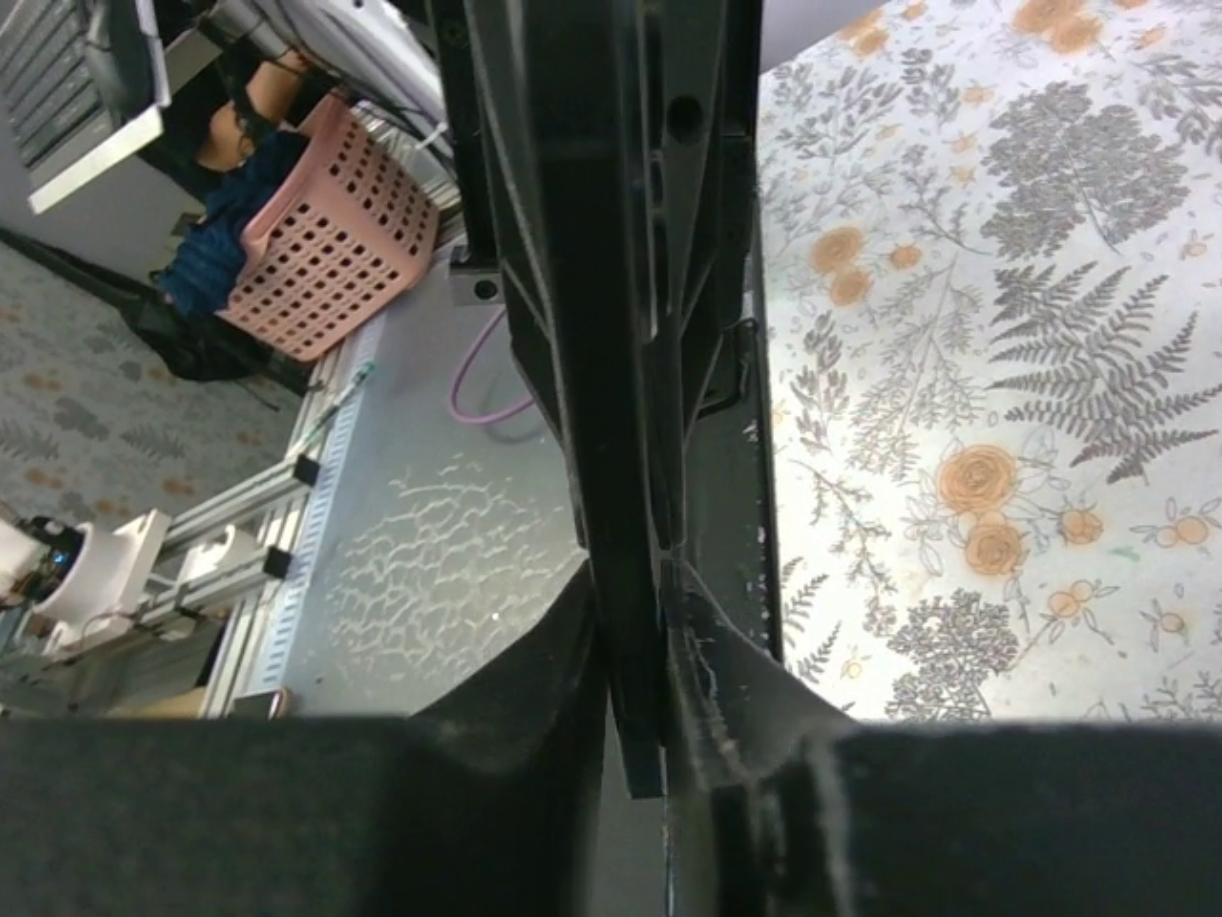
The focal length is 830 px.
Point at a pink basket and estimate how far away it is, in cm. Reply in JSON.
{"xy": [340, 234], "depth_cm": 86.8}
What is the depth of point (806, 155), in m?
0.641
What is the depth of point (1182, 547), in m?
0.353
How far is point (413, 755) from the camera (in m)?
0.037
